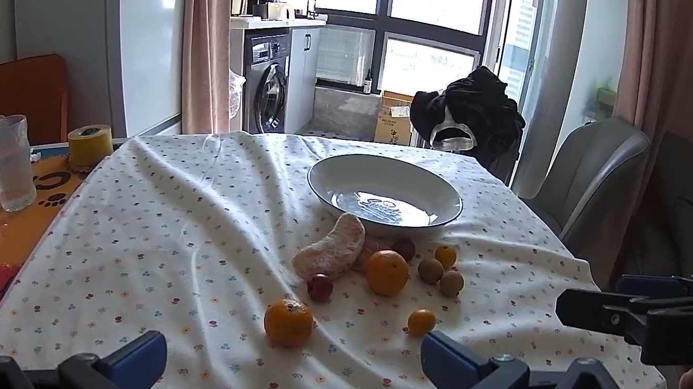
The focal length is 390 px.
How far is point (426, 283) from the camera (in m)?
0.396
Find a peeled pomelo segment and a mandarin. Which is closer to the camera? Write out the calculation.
Peeled pomelo segment: pixel (330, 251), depth: about 38.8 cm
Mandarin: pixel (289, 321), depth: about 30.2 cm
Compare the depths: 30.2 < 38.8
Answer: mandarin
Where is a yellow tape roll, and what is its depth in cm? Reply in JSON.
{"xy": [89, 144], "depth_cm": 57.4}
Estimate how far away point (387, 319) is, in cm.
34.9
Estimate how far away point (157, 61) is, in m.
1.134
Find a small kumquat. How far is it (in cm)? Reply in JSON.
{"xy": [421, 321], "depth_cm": 32.5}
